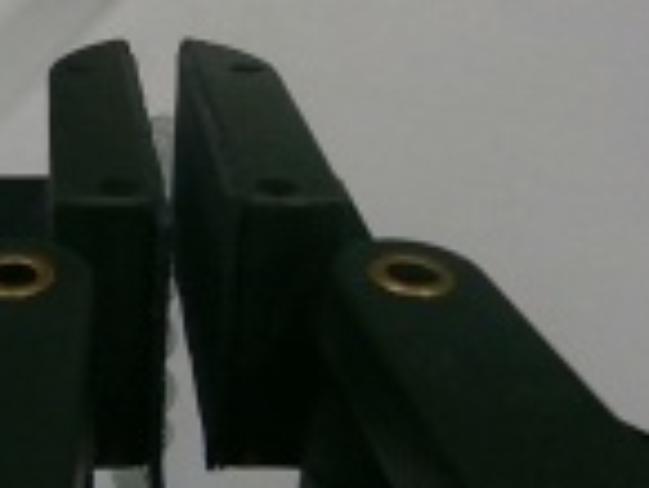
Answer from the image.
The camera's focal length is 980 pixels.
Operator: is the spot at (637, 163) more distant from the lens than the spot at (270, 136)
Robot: Yes
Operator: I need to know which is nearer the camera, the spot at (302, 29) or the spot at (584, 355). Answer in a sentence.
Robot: The spot at (302, 29) and the spot at (584, 355) differ in depth, and the closer of them is the spot at (584, 355).
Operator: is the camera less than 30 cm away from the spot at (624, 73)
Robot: Yes
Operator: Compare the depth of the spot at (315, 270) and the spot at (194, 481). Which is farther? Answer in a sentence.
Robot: Measured from the camera, the farther of the spot at (315, 270) and the spot at (194, 481) is the spot at (194, 481).
